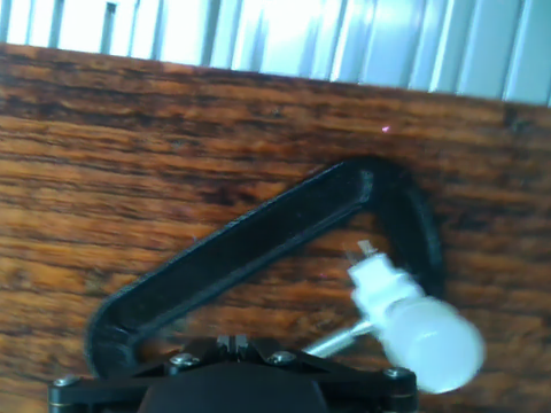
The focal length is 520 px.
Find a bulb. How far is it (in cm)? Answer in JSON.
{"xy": [432, 342], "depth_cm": 31.8}
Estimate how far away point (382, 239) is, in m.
0.426
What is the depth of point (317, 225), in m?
0.413
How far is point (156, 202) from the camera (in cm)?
42.0
